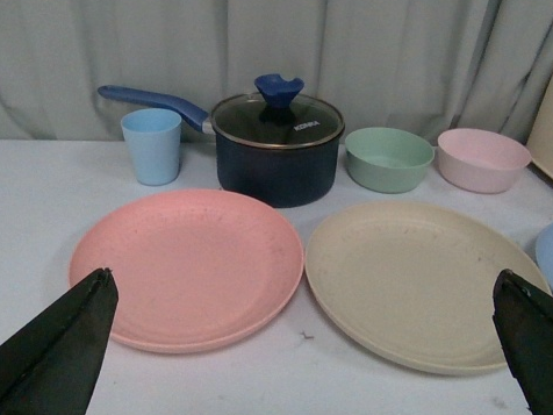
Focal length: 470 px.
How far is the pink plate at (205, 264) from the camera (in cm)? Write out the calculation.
Physical size ≈ 22.1 cm
Opposite edges: (70, 271), (302, 271)
Size in the image = 302 − 70 = 232 px
Distance = focal length × physical size / size in the image = 470 × 22.1 / 232 = 44.8 cm
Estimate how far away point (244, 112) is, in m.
0.59
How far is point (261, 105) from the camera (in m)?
0.60
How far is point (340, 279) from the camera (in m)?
0.46
